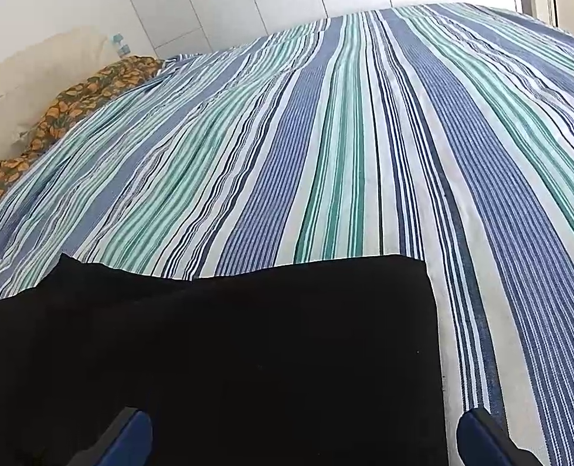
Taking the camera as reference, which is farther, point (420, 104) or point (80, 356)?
point (420, 104)

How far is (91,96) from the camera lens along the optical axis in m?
1.16

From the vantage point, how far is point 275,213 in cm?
31.9

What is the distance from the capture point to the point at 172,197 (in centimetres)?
43.9

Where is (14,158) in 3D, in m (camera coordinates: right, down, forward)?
(-0.859, -0.289, 0.900)

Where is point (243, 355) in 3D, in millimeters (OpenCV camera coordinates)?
(-23, 61, 174)

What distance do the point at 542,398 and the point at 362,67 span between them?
59.6cm

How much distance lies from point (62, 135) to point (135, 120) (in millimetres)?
315

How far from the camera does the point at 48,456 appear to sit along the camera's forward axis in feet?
0.53

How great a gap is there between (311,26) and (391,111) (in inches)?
47.08

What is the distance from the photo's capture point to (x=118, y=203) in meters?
0.50

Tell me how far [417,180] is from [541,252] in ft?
0.42

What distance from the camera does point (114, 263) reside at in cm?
36.3

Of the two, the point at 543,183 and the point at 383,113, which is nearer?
the point at 543,183

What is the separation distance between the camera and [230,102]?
0.66m

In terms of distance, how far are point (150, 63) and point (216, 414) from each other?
71.00 inches

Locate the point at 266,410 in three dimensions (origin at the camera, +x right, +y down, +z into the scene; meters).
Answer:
(-0.010, 0.079, 0.147)

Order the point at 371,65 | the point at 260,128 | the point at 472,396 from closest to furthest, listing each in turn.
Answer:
the point at 472,396, the point at 260,128, the point at 371,65

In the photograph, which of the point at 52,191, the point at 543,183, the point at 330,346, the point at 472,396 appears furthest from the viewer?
the point at 52,191

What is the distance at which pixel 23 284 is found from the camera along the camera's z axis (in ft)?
1.45

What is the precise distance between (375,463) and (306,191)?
9.80 inches

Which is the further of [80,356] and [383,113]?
[383,113]

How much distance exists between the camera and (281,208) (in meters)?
0.32
